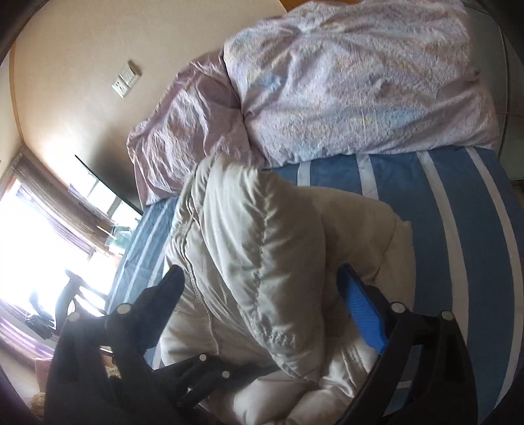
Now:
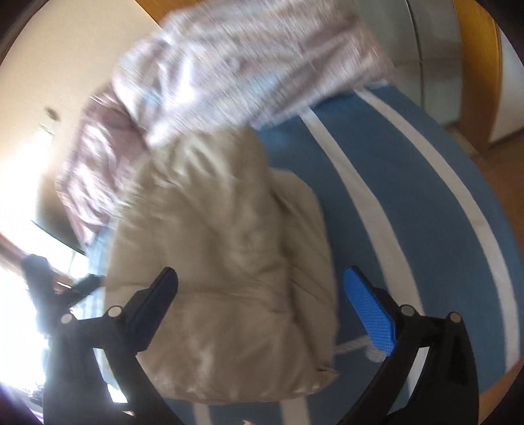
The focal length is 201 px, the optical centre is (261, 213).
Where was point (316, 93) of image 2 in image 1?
[437, 139]
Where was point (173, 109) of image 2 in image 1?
[294, 103]
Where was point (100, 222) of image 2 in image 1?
[171, 191]
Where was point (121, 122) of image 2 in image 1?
[224, 97]
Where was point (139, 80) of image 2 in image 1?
[262, 62]
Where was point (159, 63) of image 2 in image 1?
[292, 52]
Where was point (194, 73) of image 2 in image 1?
[331, 76]
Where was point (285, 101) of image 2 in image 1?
[410, 137]
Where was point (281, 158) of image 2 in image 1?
[399, 196]
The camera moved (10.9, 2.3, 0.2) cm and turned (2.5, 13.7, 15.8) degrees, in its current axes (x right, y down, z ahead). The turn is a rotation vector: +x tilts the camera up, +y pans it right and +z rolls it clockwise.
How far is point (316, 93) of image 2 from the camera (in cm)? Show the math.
Same point in image 1: (437, 139)
Lens distortion: too large to triangulate
Depth: about 31.2 cm
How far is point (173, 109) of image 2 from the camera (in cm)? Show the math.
Same point in image 1: (294, 103)
Lens distortion: too large to triangulate
Depth: about 35.2 cm
